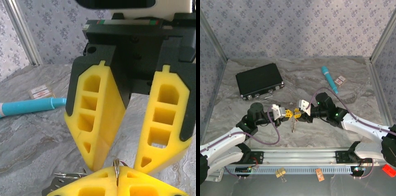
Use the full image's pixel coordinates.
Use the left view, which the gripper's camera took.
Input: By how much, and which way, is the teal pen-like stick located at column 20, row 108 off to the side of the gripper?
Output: 24.9 cm left
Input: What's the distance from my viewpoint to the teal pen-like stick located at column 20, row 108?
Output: 46.5 cm
